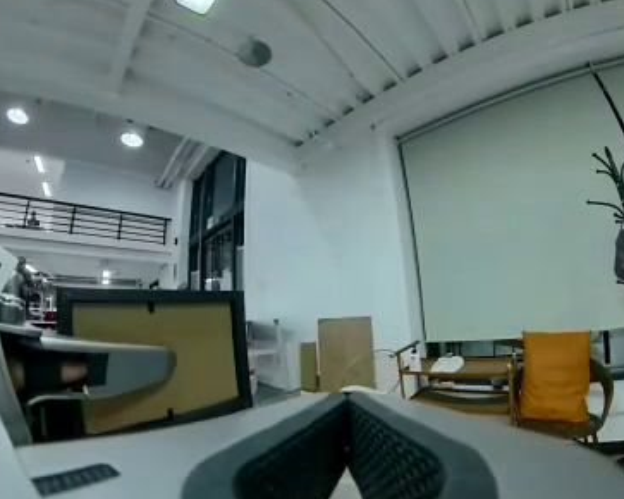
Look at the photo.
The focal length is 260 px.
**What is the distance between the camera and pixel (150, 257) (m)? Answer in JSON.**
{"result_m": 6.73}

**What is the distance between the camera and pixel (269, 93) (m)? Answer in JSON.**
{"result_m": 2.17}

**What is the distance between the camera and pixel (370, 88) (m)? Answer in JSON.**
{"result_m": 2.13}

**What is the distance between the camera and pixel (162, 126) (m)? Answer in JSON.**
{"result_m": 2.09}

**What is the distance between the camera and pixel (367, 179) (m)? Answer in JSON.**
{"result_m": 2.32}

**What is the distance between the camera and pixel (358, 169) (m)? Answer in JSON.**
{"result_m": 2.42}

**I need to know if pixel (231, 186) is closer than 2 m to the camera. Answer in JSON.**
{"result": false}

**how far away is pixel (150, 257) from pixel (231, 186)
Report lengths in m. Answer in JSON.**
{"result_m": 3.54}

